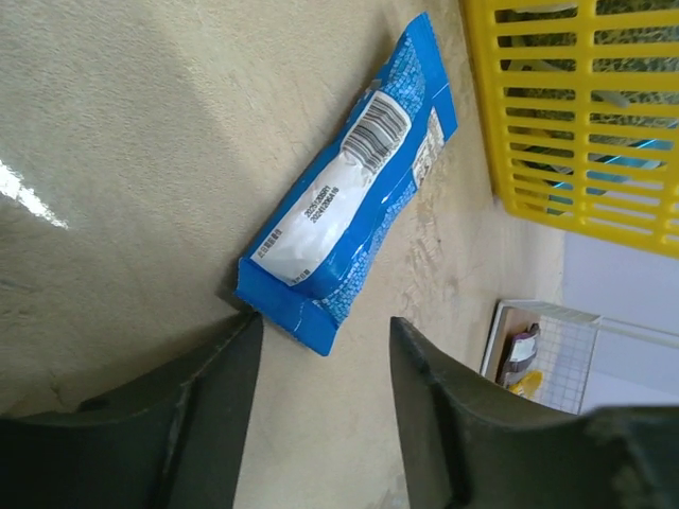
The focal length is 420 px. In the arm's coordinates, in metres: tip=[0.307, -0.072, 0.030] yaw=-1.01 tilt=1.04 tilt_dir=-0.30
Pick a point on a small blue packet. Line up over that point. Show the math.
Small blue packet: at (302, 270)
Where the gripper would land: (295, 317)
Offset right in the image: about -0.001 m
Offset up in the image: about 0.019 m
Image right, in the arm's axes = (cos(yaw), sin(yaw)) = (cos(-1.01), sin(-1.01)) = (0.532, -0.847)
Image up, in the arm's axes = (-sin(yaw), cos(yaw)) = (0.847, 0.532)
Move = offset right * image right + offset up * image up = -0.001 * (0.532, -0.847) + 0.019 * (0.847, 0.532) = (0.016, 0.011) m
New position = tip + move = (0.307, -0.072) + (0.016, 0.011) = (0.323, -0.061) m
Length of the move = sqrt(0.016^2 + 0.011^2) = 0.019 m
Already lined up (within 0.02 m)? 0.019 < 0.02, so yes
